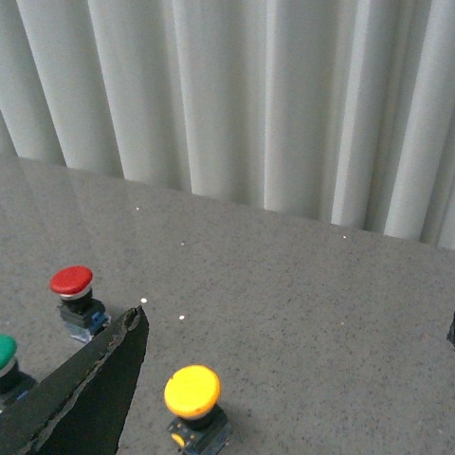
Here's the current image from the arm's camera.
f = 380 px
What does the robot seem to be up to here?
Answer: Probably picking up or pressing a push button.
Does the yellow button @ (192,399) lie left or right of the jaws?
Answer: Left
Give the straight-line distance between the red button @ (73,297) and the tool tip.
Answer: 0.316 m
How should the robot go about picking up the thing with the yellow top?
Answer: Grip it gently by the sides of its dark base, so the yellow cap isn't pressed by accident.
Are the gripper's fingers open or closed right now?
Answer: The gripper looks open, with its dark fingers spread apart at the left and right edges.
